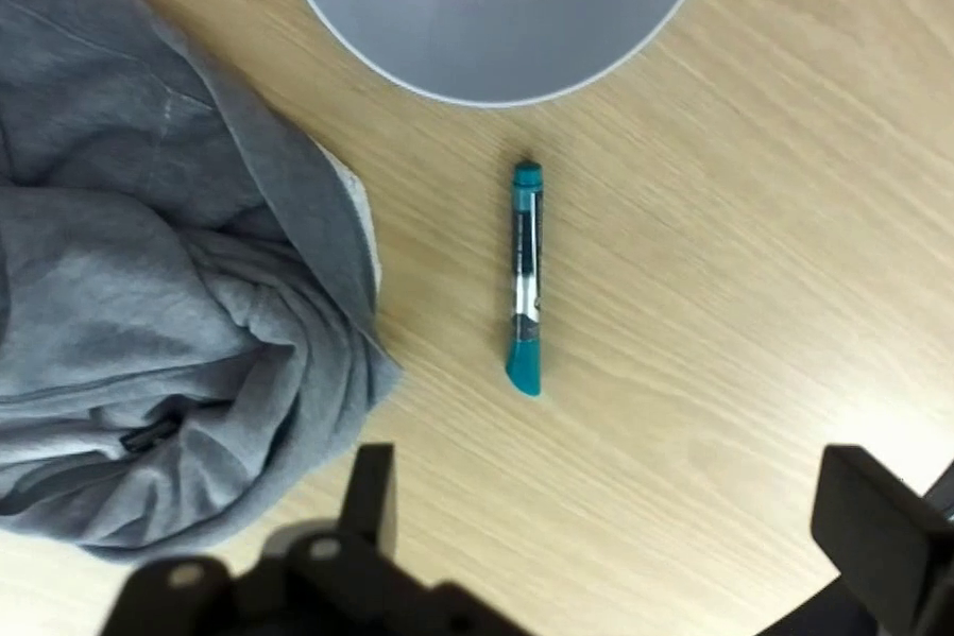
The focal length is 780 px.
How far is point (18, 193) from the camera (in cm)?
34.9
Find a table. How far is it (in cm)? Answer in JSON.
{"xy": [727, 320], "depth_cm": 44.3}
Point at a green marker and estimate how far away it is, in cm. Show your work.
Pixel: (525, 277)
Opposite edges: (523, 393), (526, 159)
Size in pixels = √((526 - 523)² + (393 - 159)²) = 234 px
Real size ≈ 13.2 cm
Distance from the camera = focal length · real size / size in pixels = 780 · 13.2 / 234 = 44.0 cm
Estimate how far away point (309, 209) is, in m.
0.374
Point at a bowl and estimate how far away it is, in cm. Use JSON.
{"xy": [498, 48], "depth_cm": 33.5}
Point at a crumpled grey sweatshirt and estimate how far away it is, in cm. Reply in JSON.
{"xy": [69, 287], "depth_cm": 34.4}
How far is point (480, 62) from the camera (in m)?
0.332
